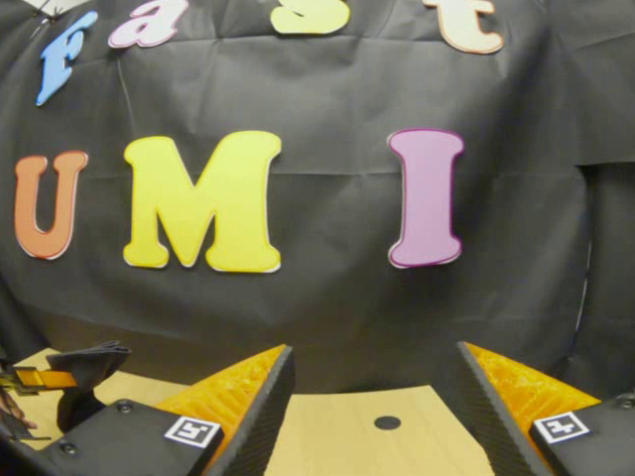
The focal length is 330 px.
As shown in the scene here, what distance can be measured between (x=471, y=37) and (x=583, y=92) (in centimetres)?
35.4

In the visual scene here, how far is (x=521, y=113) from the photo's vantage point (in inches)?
24.14

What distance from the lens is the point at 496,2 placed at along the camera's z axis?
580 millimetres

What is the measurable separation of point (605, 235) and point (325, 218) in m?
0.710

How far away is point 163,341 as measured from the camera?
2.288 feet

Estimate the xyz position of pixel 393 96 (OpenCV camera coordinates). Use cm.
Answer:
(16.3, -36.4, 64.3)

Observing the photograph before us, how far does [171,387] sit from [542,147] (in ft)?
4.160

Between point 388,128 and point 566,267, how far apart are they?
60.6 centimetres

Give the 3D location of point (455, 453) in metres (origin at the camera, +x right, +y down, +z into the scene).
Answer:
(0.240, 0.489, 0.445)

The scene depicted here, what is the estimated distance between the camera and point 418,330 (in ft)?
2.268

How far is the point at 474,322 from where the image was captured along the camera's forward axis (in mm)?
685

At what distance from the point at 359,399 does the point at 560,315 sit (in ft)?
1.945

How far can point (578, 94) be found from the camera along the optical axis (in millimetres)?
553

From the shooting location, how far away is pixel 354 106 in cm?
64.7

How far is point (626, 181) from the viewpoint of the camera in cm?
48.3

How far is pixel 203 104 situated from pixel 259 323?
22.24 inches

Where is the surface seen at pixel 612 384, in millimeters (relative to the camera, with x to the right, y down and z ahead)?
(731, 465, 471)

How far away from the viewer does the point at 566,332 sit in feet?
2.156
